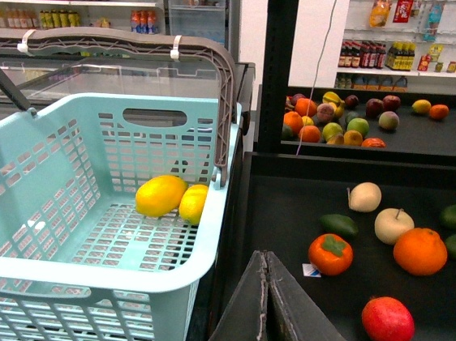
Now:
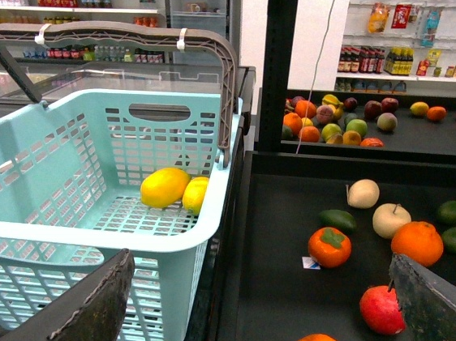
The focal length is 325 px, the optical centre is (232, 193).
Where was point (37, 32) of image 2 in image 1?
[20, 39]
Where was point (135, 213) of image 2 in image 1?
[130, 222]
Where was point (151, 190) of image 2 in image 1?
[146, 200]
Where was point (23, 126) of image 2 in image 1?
[10, 137]
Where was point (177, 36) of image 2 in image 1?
[170, 44]
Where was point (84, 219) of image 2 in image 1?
[77, 229]
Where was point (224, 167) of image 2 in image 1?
[221, 186]
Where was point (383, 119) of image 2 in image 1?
[385, 118]
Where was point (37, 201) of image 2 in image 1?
[26, 214]
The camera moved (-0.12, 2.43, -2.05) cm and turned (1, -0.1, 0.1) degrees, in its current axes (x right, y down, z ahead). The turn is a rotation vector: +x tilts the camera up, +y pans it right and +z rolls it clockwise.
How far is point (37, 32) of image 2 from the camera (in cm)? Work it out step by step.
Same point in image 1: (20, 39)
Lens distortion: small
Without the rotation = (20, 39) rotated by (-1, 0.1, -0.1) degrees = (22, 46)
Disparity in x = 22 - 37 = -15 px
Pixels from centre = 22 - 232 = -210 px
Depth = (focal length * move right - pixels from centre * move ahead) / disparity = (325 * (-0.12) - (-210) * (-2.05)) / (-15) = (-39 - 430.5) / (-15) = -469.5 / (-15) = 31.3 cm
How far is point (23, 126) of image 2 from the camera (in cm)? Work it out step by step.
Same point in image 1: (10, 137)
Lens distortion: small
Without the rotation = (10, 137) rotated by (-1, 0.1, -0.1) degrees = (11, 143)
Disparity in y = 143 - 126 = 17 px
Pixels from centre = 143 - 193 = -50 px
Depth = (focal length * move down - pixels from centre * move ahead) / disparity = (325 * 2.43 - (-50) * (-2.05)) / 17 = (789.75 - 102.5) / 17 = 687.25 / 17 = 40.4 cm
